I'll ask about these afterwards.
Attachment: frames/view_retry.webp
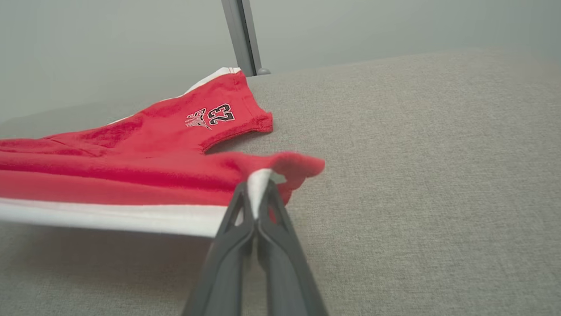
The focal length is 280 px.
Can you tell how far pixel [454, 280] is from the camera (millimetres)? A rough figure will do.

191

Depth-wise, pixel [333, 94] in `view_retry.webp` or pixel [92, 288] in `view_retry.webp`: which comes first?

pixel [92, 288] in `view_retry.webp`

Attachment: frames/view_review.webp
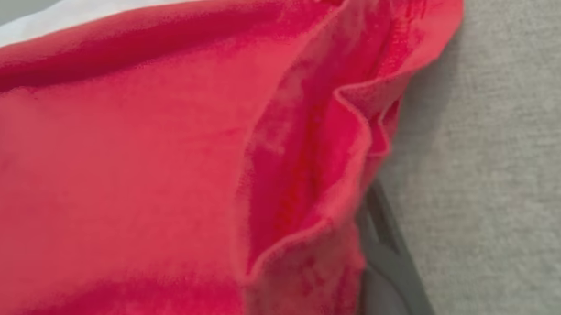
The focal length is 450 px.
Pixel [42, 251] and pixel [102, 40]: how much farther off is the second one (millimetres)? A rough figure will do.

36

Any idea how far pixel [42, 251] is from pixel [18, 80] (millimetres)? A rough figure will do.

79

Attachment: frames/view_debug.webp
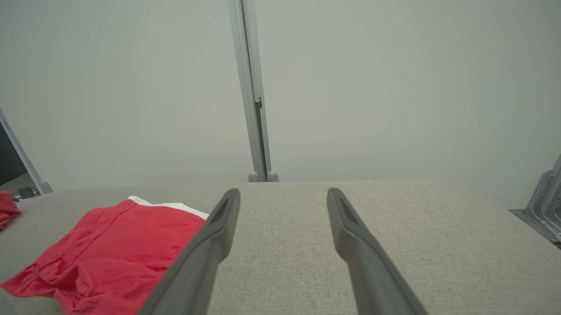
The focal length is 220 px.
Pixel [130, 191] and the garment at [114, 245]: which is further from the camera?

pixel [130, 191]

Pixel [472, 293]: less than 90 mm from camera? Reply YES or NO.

NO

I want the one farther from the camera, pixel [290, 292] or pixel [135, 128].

pixel [135, 128]

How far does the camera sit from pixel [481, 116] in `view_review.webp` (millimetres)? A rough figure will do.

111

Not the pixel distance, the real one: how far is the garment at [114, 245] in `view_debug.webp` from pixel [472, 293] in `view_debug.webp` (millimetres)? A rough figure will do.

394

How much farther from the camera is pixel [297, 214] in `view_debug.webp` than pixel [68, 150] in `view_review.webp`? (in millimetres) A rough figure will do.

198

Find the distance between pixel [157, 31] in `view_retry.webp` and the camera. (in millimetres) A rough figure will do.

727

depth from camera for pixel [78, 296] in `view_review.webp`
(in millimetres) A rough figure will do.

110

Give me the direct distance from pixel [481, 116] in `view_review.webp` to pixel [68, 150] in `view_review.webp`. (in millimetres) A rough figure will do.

123

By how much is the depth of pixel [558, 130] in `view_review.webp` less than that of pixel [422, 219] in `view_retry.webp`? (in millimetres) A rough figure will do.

124

